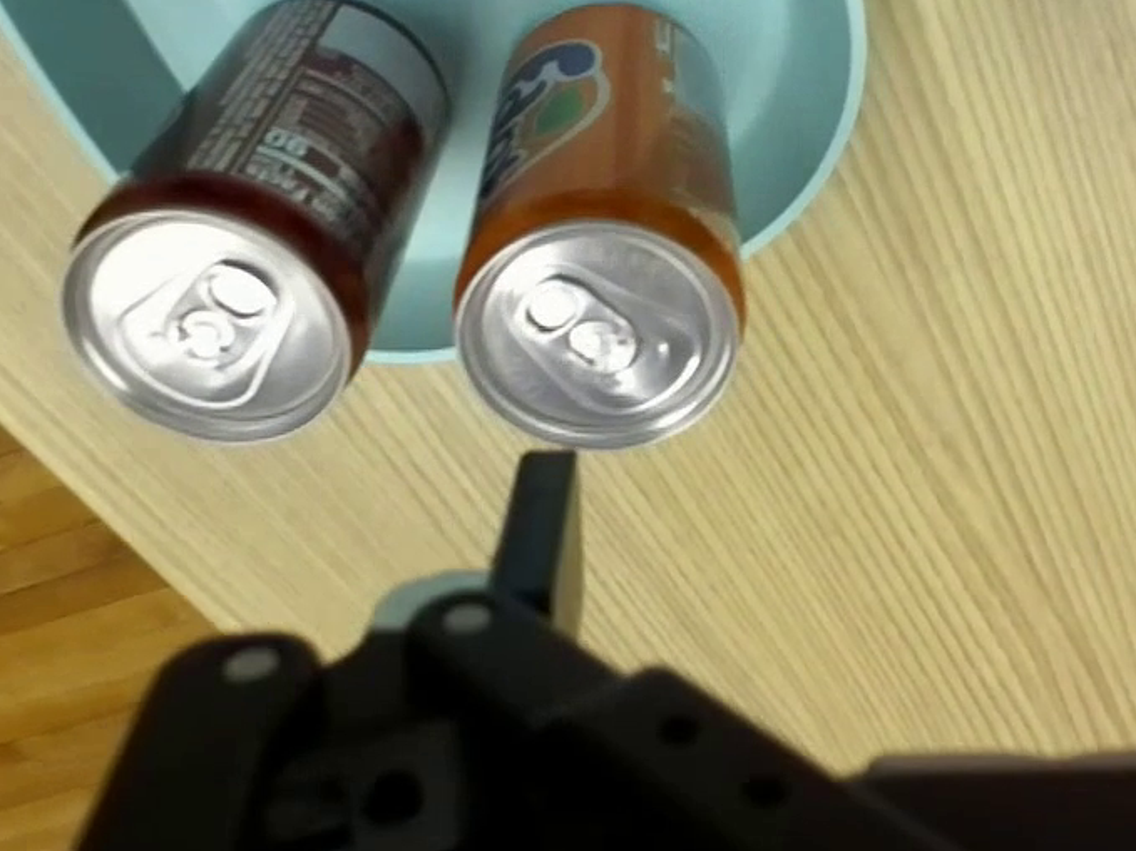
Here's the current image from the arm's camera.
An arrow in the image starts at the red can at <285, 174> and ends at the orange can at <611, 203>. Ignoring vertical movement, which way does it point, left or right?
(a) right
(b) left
a
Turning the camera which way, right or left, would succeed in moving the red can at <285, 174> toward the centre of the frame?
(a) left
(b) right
a
